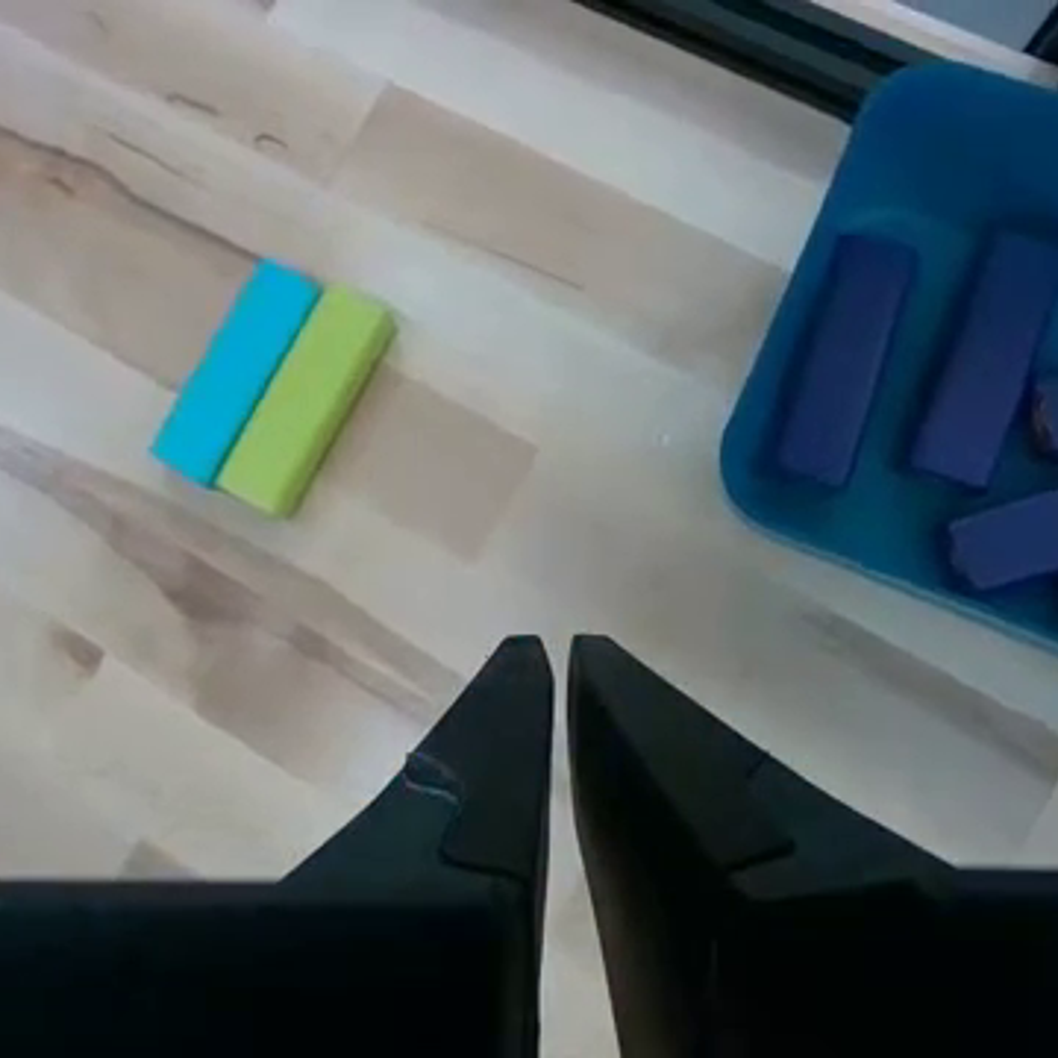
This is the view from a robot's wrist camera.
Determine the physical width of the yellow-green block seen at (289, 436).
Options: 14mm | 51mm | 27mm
27mm
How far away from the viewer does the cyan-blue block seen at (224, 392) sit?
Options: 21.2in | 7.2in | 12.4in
12.4in
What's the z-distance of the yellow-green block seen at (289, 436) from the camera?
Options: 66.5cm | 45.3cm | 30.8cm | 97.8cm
30.8cm
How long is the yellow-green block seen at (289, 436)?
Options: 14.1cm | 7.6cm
7.6cm
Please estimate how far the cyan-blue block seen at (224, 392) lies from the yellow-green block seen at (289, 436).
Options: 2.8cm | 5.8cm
2.8cm
